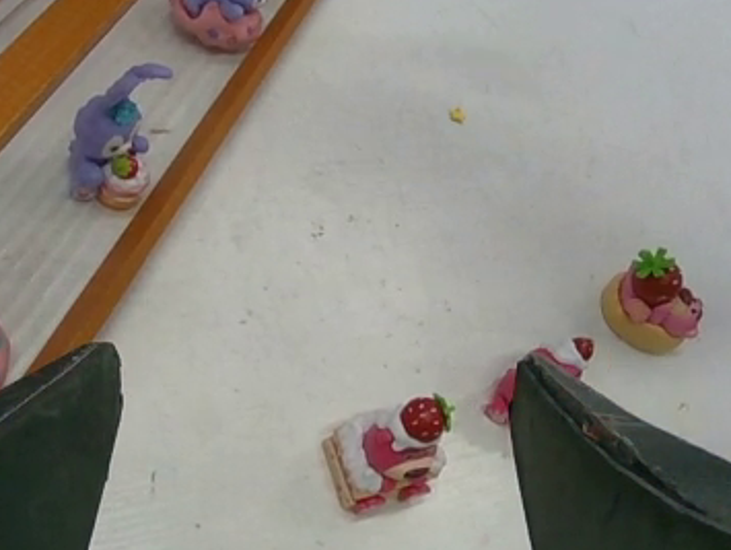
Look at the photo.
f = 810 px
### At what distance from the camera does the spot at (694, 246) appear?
About 62.8 centimeters

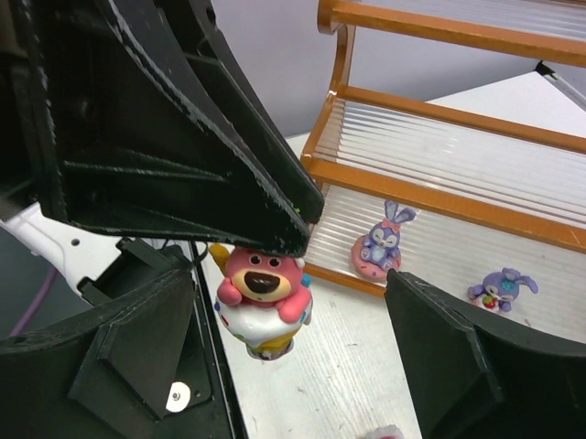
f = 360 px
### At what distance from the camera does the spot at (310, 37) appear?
About 51.0 centimeters

